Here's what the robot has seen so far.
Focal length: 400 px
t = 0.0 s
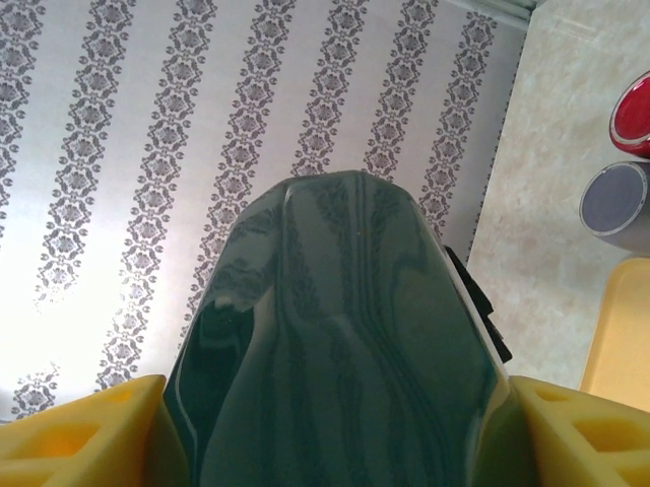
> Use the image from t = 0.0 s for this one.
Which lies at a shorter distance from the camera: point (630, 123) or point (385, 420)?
point (385, 420)
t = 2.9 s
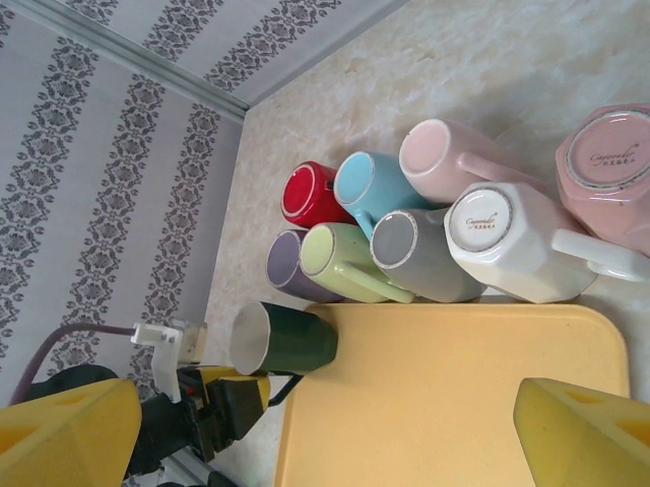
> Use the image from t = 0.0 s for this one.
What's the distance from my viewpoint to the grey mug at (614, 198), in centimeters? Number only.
38
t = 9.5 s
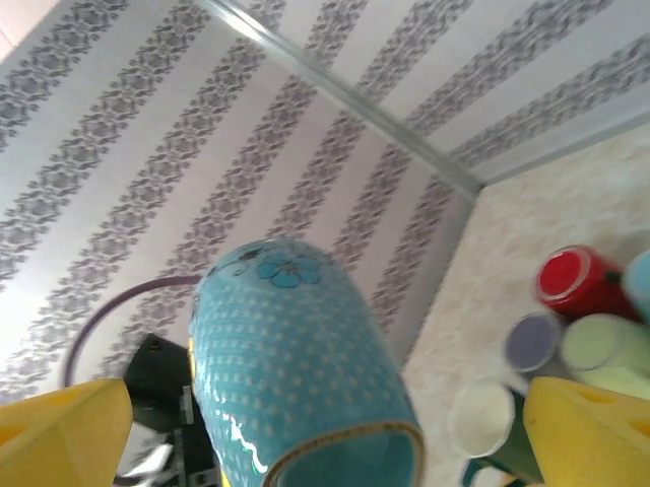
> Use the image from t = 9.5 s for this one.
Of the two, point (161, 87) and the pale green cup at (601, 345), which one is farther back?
point (161, 87)
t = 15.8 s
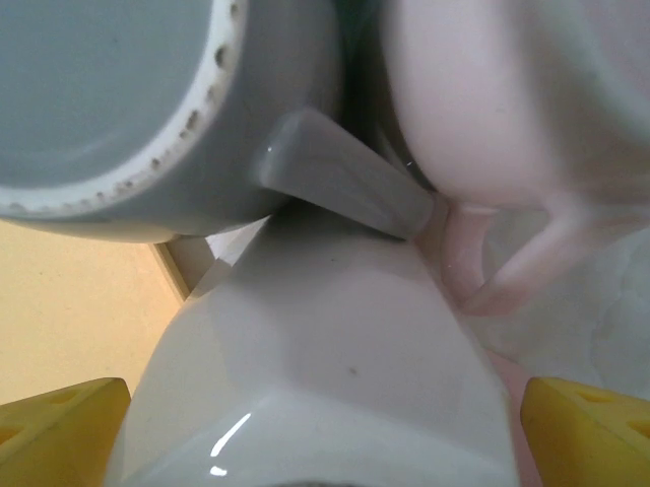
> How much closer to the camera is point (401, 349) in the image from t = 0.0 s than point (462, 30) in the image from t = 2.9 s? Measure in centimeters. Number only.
38
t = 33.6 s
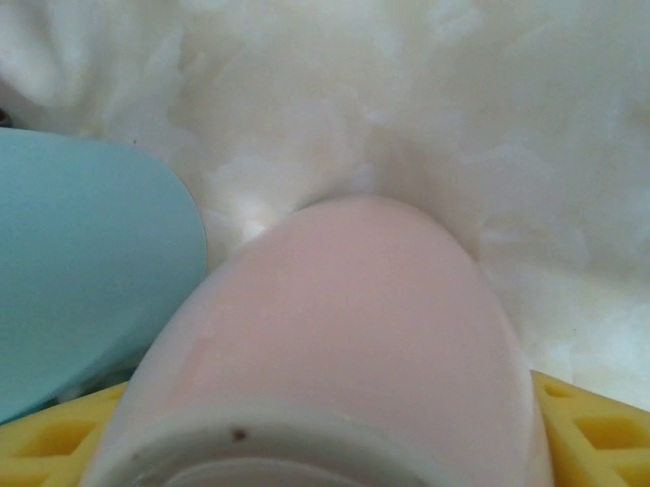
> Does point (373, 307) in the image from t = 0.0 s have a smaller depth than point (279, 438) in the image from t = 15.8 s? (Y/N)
N.
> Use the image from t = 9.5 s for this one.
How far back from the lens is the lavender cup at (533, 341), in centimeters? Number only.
44
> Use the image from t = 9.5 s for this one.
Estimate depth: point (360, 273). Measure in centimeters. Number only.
87
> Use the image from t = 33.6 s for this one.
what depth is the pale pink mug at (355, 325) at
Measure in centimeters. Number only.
6
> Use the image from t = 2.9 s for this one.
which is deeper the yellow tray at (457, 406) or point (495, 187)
yellow tray at (457, 406)
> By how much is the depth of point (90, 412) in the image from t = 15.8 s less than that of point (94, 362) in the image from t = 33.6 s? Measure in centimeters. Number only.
3
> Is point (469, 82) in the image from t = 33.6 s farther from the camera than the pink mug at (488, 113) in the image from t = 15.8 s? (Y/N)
Y.
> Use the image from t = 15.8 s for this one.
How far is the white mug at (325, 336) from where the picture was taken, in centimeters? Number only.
6
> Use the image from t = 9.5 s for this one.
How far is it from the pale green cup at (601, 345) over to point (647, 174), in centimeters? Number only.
33
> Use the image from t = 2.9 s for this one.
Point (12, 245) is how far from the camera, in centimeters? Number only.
67
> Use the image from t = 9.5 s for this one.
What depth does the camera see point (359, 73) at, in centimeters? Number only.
84
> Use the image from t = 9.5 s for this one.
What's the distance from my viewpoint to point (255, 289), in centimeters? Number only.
15
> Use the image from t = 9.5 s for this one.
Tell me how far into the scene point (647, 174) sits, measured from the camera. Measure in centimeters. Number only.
53
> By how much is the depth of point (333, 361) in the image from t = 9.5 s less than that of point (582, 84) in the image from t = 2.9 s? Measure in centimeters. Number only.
23
